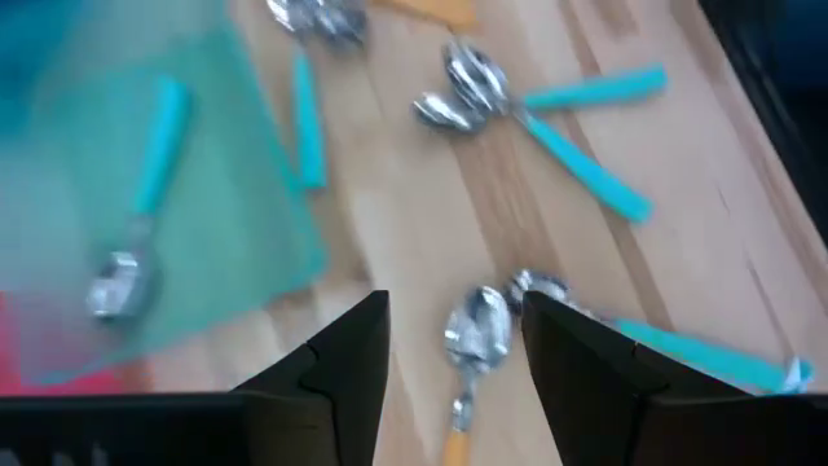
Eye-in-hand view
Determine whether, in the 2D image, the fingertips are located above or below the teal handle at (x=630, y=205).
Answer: Below.
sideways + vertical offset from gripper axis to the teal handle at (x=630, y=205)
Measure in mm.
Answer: Right by 142 mm, down by 26 mm.
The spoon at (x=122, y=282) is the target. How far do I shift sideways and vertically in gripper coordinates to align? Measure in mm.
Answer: Left by 227 mm, down by 80 mm.
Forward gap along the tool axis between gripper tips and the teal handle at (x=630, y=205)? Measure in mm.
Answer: 195 mm.
